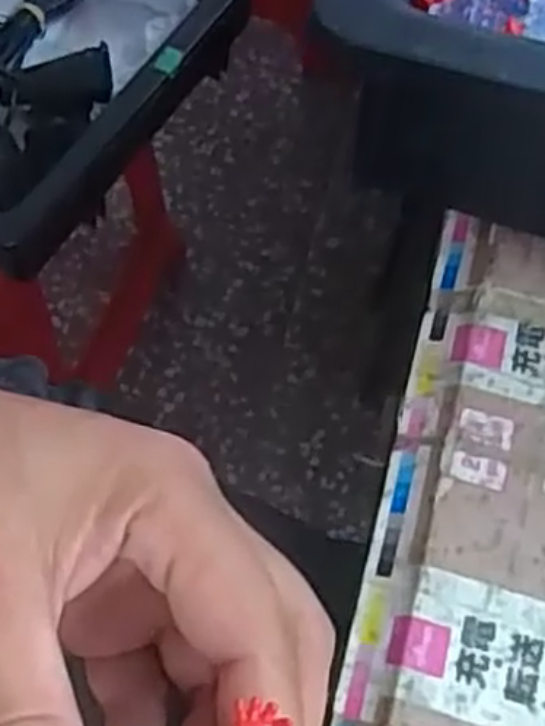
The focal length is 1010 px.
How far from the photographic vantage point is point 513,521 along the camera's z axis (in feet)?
1.006

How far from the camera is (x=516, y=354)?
1.077 feet

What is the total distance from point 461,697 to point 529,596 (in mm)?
35

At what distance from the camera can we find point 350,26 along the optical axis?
10.15 inches

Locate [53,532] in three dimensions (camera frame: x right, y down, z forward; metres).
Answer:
(-0.048, 0.036, 0.217)

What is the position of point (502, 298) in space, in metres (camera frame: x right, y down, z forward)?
(0.074, -0.022, 0.336)

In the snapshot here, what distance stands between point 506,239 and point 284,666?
0.609 ft

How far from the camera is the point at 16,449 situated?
22.1 centimetres

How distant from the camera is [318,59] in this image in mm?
1218

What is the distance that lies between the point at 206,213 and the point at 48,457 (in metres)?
0.978

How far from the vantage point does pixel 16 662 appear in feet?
0.681

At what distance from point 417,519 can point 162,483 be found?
0.112 m

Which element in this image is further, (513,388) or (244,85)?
(244,85)

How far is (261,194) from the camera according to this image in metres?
1.189

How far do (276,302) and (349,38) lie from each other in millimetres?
874

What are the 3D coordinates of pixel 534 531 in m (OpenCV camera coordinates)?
(0.075, 0.048, 0.306)

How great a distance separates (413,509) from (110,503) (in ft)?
0.399

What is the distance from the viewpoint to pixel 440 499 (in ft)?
1.017

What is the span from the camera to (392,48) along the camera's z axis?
0.256 meters
